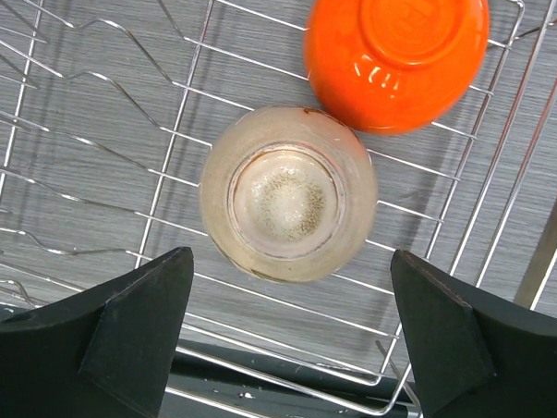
### Does the bowl @ column 393, row 56 appear on the left or right relative to the tool tip?
right

### how far ahead of the gripper tips is the bowl @ column 393, row 56 along its axis
9.4 cm

